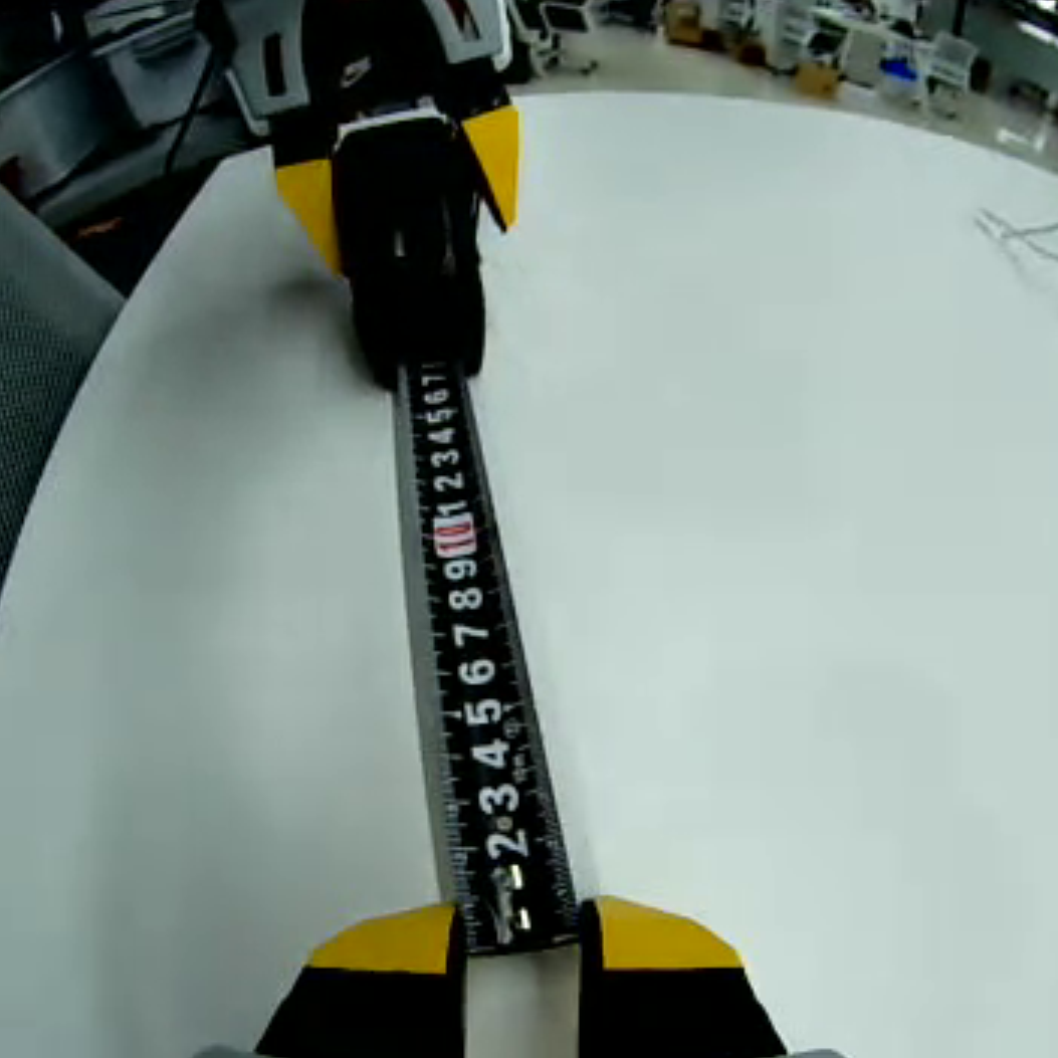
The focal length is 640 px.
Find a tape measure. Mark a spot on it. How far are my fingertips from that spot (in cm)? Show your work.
Where the fingertips would meet: pixel (545, 882), depth ~ 12.5 cm
Tape measure: pixel (495, 815), depth ~ 12.7 cm
Forward = object depth - fingertip depth = 12.7 - 12.5 = 0.2 cm
Right of the fingertips ~ -1.0 cm
Down from the fingertips ~ -1.5 cm
Distance = sqrt(forward**2 + right**2 + down**2) = sqrt(0.2**2 + (-1.0)**2 + (-1.5)**2) = 1.8 cm
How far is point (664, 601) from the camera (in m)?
0.160
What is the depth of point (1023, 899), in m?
0.108
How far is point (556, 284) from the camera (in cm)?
23.7
